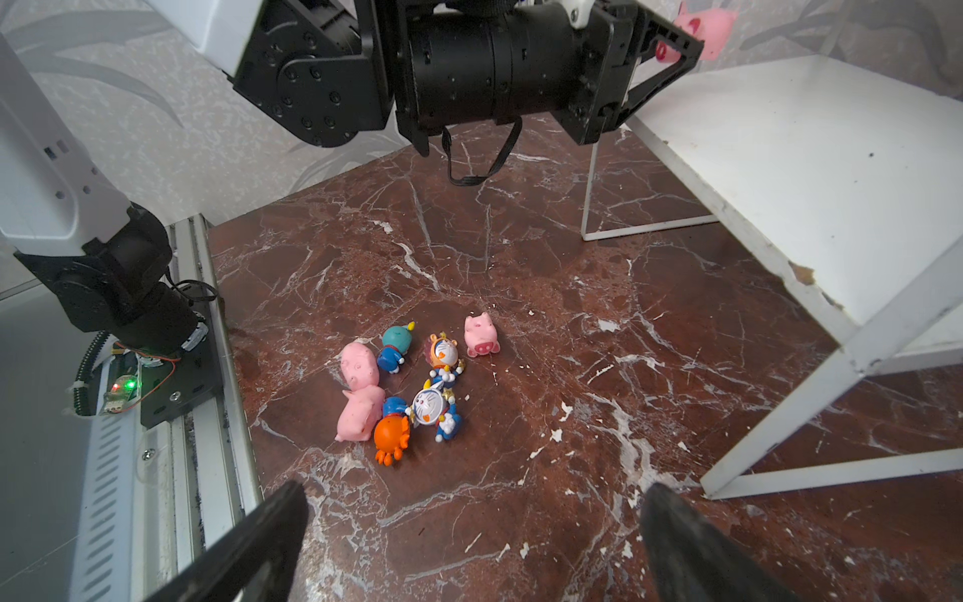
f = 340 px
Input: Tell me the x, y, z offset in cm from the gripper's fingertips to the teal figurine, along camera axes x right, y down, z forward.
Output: -7.1, -1.6, 24.2
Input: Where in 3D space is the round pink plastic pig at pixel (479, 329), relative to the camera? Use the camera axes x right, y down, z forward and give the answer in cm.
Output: 1.0, 2.4, 32.8
